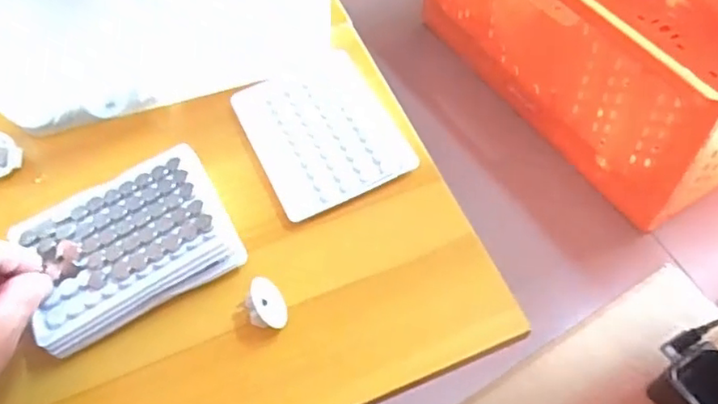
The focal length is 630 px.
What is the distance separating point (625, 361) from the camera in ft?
1.76

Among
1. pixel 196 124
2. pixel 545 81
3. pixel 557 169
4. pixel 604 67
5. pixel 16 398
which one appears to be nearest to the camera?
pixel 16 398

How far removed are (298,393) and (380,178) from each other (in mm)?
153

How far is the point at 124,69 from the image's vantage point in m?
0.49

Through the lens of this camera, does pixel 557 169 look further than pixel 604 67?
Yes

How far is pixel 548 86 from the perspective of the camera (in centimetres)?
94.2

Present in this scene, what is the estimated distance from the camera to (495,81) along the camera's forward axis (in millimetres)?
1056

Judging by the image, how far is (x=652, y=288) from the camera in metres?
0.56

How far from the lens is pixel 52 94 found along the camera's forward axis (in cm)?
48.0

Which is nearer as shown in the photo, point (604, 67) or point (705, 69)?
point (604, 67)

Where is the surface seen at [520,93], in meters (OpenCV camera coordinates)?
(0.259, -0.175, 1.007)

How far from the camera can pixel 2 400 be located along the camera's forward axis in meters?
0.38

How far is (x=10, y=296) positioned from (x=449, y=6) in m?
0.88

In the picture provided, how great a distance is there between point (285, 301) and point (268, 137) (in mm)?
125

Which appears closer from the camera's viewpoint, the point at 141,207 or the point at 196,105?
the point at 141,207

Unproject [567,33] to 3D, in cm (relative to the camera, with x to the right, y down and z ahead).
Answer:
(28.1, -22.8, 84.8)

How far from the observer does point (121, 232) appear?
402 mm

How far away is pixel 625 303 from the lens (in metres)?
0.56

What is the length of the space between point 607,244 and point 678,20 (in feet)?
1.41

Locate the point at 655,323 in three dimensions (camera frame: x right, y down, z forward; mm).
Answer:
(259, 106, 549)

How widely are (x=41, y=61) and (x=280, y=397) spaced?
0.32m

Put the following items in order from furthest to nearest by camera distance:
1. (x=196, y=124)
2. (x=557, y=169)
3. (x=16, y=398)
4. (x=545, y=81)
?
(x=557, y=169) → (x=545, y=81) → (x=196, y=124) → (x=16, y=398)

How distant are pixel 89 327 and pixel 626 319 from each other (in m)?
0.44
